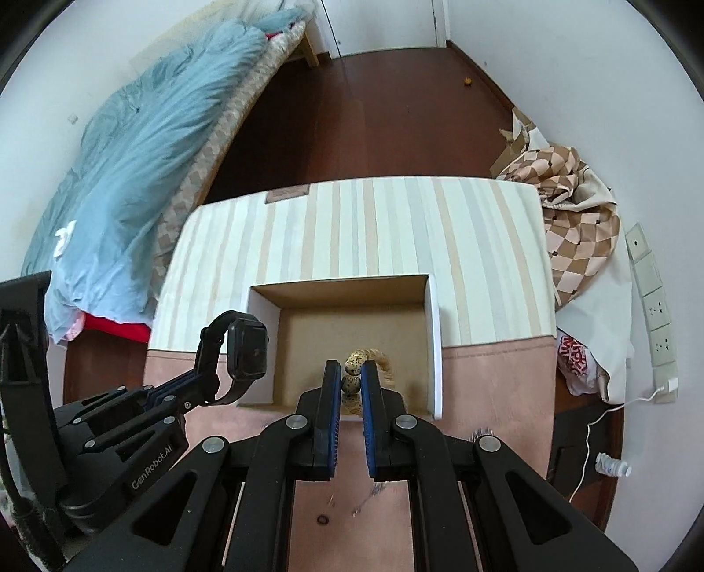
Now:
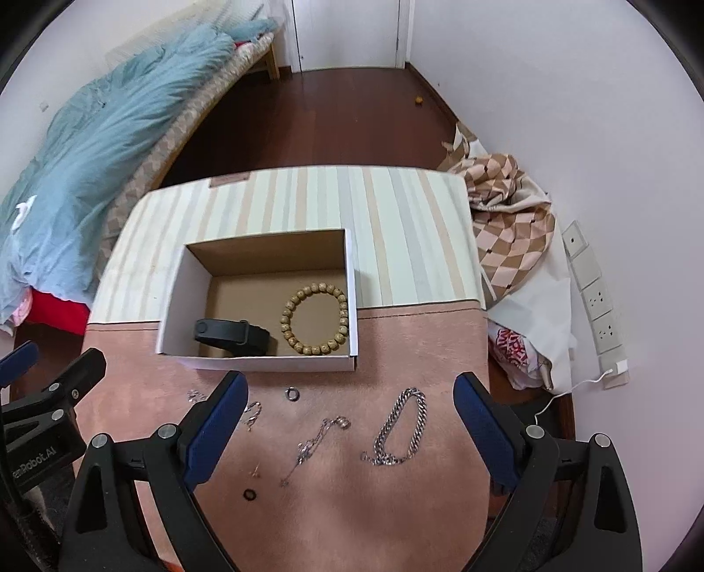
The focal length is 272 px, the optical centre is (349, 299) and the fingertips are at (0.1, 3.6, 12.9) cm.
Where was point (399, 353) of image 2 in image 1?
[476, 394]
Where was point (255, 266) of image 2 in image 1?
[329, 302]
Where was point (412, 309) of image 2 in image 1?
[490, 348]
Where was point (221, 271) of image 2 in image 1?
[290, 305]
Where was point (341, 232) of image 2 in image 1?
[424, 277]
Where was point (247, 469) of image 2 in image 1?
[322, 497]
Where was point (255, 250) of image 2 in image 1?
[329, 291]
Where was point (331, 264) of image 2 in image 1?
[409, 300]
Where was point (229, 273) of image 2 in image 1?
[298, 306]
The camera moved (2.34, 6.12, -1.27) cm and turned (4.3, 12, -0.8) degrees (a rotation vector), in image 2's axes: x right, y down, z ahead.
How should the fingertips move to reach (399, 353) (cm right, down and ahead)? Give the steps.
Same point in image 1: (476, 394)
Lens distortion: too large to triangulate
Depth by eye ≈ 26.9 cm
Right of the camera ≈ 5.1 cm
Down from the camera ≈ 5.4 cm
Offset = (right, down, depth) - fingertips = (5.1, 5.4, 26.9) - (0.1, 3.6, 12.9) = (5.0, 1.8, 14.0) cm
Between the fingers? no
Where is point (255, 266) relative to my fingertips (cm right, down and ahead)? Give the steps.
Same point in image 1: (329, 302)
Lens distortion: small
Corrected for the turn = (329, 302) rotated by (-4.3, -12, 0.8) degrees = (270, 322)
Shift in y = 322 - 266 = 56 px
Pixels from centre = 322 - 299 = 23 px
Depth = (focal length * move down - pixels from centre * move ahead) / shift = (272 * 6.12 - 23 * (-1.27)) / 56 = (1664.64 - (-29.21)) / 56 = 1693.85 / 56 = 30.2 cm
Right of the camera ≈ -10.9 cm
Down from the camera ≈ -3.8 cm
Offset = (right, down, depth) - fingertips = (-10.9, -3.8, 30.2) - (0.1, 3.6, 12.9) = (-11.0, -7.4, 17.3) cm
Between the fingers? no
